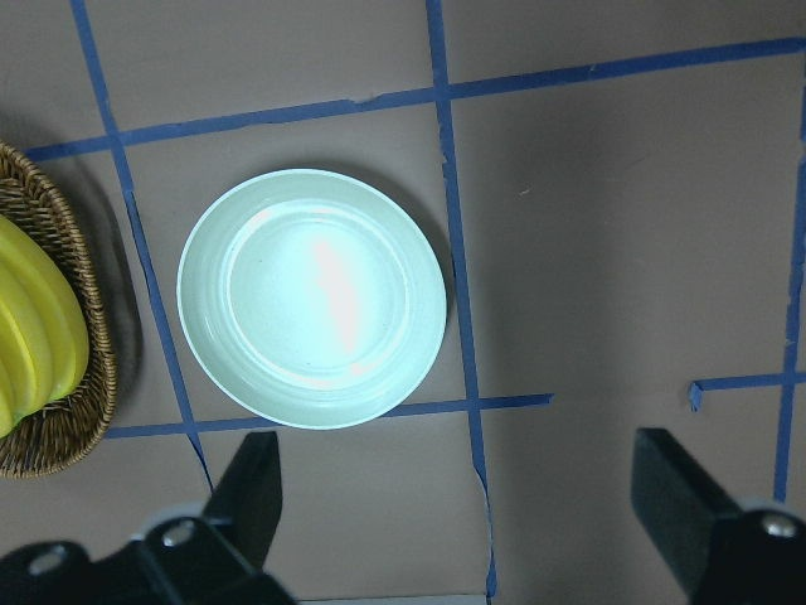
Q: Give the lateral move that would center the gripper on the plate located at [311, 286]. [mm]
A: left: 93
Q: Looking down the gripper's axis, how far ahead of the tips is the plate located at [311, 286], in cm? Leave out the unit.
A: 28.3
